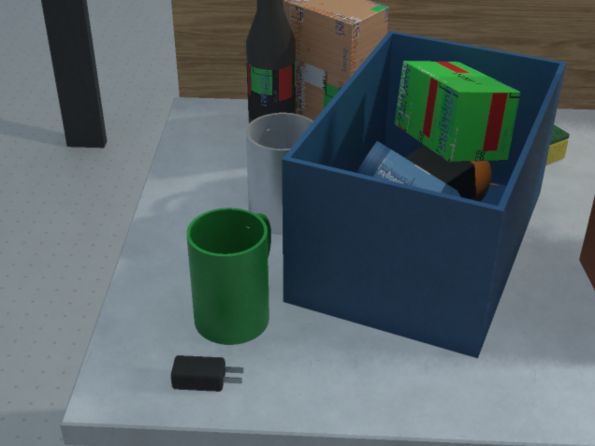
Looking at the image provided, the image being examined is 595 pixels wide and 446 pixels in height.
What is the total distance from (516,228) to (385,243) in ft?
0.529

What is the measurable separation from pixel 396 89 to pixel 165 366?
43.8cm

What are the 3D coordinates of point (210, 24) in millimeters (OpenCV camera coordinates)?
(-124, -282, 1267)

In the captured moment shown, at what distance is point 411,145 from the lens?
108.4 centimetres

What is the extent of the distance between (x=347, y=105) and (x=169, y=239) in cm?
24.5

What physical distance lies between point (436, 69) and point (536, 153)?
5.48 inches

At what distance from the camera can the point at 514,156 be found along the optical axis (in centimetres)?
103.6

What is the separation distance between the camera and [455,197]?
74.8 centimetres

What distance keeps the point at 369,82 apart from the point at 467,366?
1.087 feet

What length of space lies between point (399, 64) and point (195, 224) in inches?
13.65

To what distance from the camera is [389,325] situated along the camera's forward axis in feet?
2.806

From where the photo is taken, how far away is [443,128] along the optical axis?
34.81 inches

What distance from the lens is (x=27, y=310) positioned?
197.5 centimetres

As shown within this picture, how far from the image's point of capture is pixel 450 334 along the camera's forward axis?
32.67 inches

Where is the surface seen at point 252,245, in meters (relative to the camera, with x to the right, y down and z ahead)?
(-0.044, 0.022, 0.856)

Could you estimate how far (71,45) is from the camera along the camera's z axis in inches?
92.09

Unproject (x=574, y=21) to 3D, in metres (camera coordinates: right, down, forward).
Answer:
(0.385, -0.279, 1.233)

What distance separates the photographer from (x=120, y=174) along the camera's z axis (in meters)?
2.419
